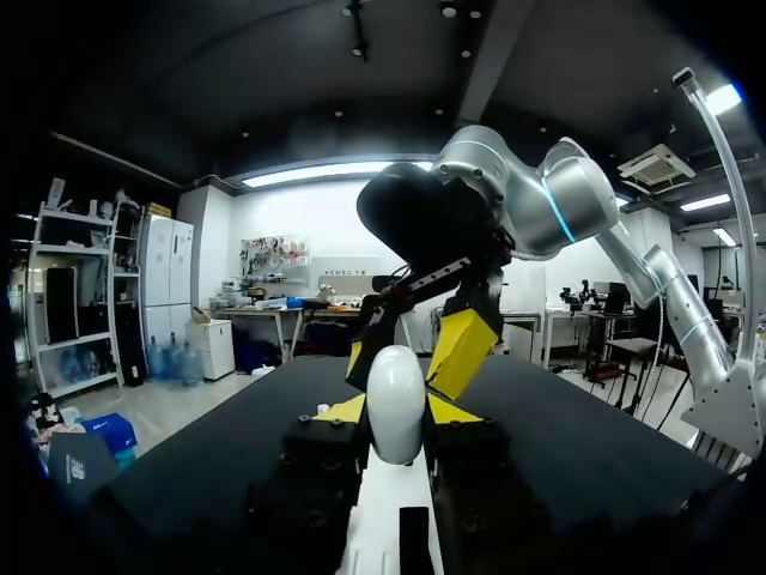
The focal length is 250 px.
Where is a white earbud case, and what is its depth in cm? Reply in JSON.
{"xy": [395, 401], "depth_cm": 9.0}
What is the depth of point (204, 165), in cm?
261.6
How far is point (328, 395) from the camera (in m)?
0.440
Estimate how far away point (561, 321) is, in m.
3.144
